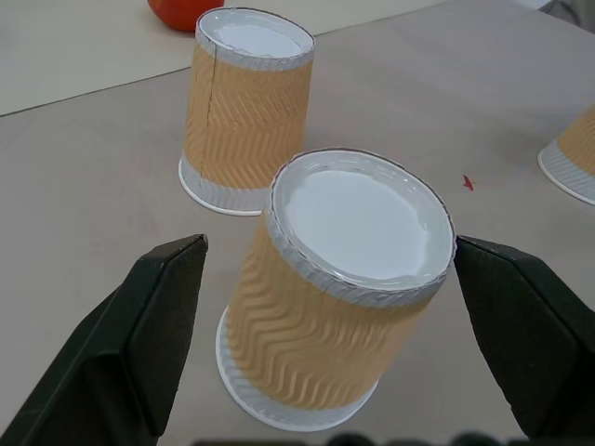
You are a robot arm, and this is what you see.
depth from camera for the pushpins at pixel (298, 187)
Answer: Not visible.
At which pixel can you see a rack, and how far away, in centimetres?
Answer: Rack not found.
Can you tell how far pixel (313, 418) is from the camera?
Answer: 13.8 centimeters.
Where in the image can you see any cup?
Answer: (335, 292)
